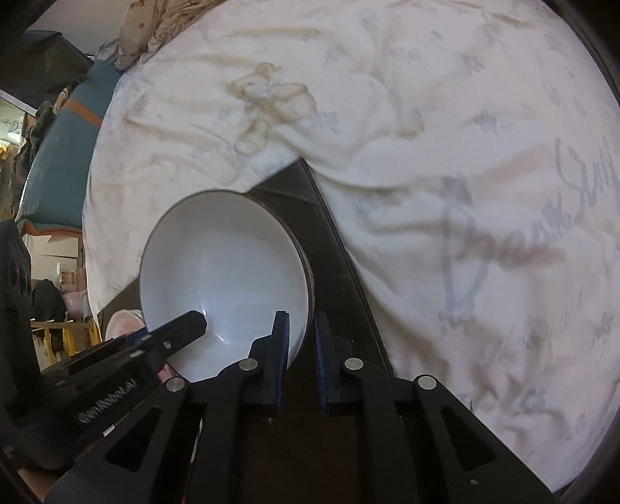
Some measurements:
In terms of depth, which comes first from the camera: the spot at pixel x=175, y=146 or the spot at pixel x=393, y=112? Going with the spot at pixel x=393, y=112.
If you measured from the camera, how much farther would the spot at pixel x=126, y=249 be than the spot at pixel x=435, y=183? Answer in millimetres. The spot at pixel x=126, y=249 sits 180 mm further back.
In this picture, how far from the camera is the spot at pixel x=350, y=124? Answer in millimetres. About 165 mm.
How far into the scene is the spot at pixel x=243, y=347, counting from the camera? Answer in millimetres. Somewhere near 158 mm.
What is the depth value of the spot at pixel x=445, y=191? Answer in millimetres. Looks like 123 mm.
